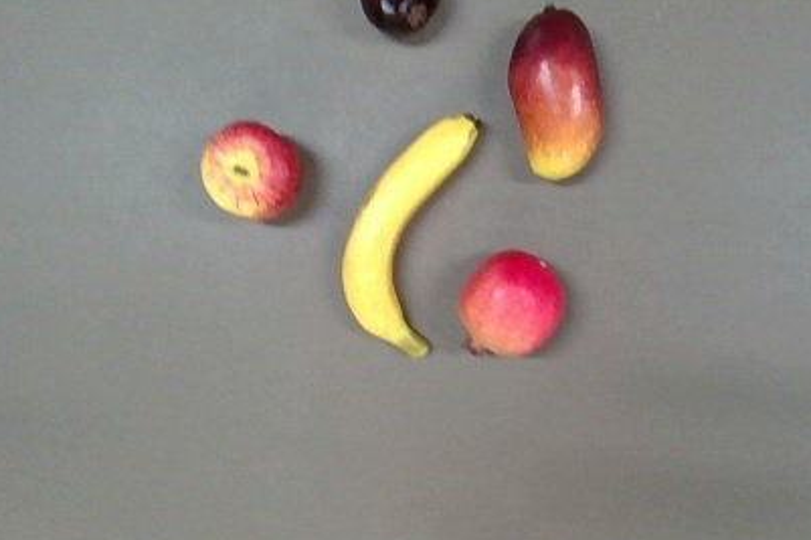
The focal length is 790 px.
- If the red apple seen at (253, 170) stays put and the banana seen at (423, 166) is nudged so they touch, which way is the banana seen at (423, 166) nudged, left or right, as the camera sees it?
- Left
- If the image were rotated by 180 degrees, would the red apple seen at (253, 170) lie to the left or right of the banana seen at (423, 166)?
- Right
